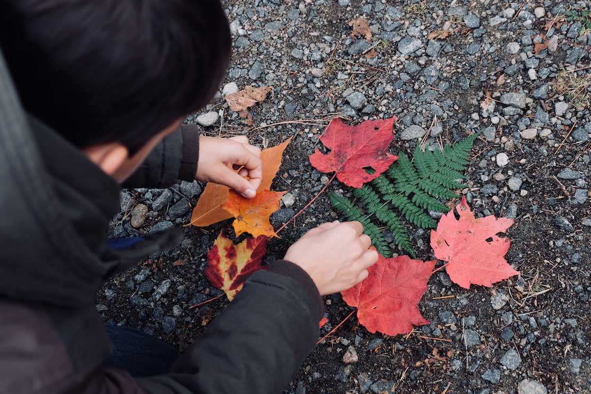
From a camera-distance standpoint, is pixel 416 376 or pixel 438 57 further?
pixel 438 57

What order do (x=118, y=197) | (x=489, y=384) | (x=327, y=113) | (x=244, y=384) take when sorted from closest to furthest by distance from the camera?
(x=118, y=197), (x=244, y=384), (x=489, y=384), (x=327, y=113)

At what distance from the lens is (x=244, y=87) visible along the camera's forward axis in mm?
2424

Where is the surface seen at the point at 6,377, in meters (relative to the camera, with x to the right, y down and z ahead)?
(-0.57, 0.36, 0.86)

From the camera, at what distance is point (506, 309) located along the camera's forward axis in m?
1.83

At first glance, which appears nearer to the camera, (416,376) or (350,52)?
(416,376)

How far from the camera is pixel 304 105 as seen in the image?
2.33 meters

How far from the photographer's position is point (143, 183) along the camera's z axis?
173 centimetres

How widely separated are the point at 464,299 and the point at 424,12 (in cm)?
153

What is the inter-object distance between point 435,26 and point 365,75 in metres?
0.47

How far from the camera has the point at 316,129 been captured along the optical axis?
2253mm

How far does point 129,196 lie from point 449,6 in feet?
6.44

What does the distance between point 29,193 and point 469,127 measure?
193cm

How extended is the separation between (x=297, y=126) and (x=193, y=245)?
0.80m

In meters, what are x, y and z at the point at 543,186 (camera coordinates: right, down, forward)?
(1.10, -0.04, 1.99)

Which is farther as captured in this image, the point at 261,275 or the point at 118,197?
the point at 261,275

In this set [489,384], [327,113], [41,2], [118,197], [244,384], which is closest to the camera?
[41,2]

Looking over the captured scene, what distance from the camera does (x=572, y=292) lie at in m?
1.83

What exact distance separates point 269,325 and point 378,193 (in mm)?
971

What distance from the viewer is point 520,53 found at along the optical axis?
225 cm

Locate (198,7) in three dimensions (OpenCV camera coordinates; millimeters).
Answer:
(-193, -375, 878)

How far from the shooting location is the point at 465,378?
5.79ft

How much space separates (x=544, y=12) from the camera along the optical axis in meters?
2.31
